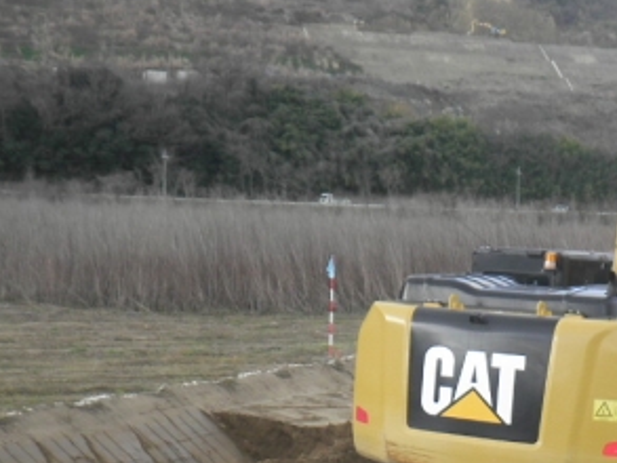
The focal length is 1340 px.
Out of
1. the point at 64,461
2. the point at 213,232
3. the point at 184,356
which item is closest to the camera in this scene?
the point at 64,461

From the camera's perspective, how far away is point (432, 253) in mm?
20709

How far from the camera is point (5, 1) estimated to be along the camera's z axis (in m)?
55.9

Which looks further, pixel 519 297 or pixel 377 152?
pixel 377 152

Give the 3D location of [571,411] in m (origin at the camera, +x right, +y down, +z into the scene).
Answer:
(1.30, 0.89, 6.55)

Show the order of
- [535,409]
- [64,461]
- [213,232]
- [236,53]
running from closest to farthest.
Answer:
[535,409] → [64,461] → [213,232] → [236,53]

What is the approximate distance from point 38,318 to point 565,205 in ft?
73.0

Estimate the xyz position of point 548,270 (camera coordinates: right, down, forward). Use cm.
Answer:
(138, 22, 770)

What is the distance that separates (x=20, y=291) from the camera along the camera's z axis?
1820 cm

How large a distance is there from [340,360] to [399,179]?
78.3 ft

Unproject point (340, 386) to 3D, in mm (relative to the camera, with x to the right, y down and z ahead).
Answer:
(295, 1469, 12799)

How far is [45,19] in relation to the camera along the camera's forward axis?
176 ft

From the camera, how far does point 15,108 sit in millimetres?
35748

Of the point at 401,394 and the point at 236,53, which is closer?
the point at 401,394

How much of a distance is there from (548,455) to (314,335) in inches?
387

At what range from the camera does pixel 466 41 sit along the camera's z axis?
58344mm

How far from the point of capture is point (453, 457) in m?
6.93

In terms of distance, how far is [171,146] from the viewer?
1376 inches

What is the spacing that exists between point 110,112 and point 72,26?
18851mm

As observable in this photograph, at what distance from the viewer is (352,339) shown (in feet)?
53.2

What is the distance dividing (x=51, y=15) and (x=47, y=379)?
147 ft

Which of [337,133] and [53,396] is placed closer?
[53,396]

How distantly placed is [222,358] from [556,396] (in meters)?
7.20
